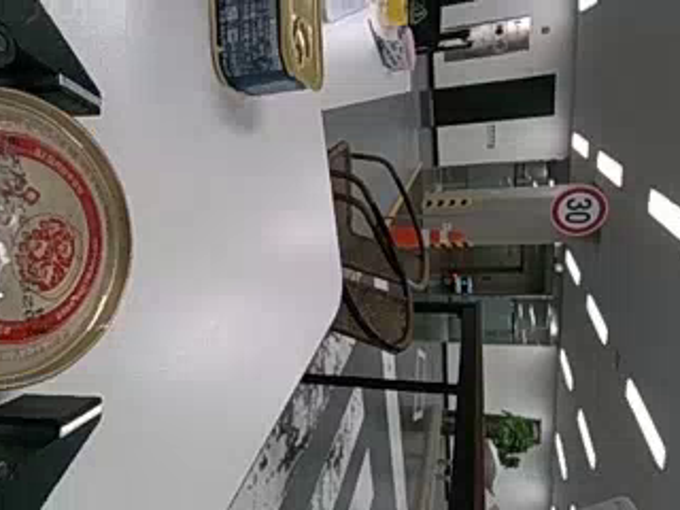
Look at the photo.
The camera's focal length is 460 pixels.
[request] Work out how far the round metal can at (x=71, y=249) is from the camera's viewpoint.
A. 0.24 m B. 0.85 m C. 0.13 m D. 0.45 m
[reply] C
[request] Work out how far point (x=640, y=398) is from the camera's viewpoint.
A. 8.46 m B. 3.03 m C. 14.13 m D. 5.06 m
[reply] D
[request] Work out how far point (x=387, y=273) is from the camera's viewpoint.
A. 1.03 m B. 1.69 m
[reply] B
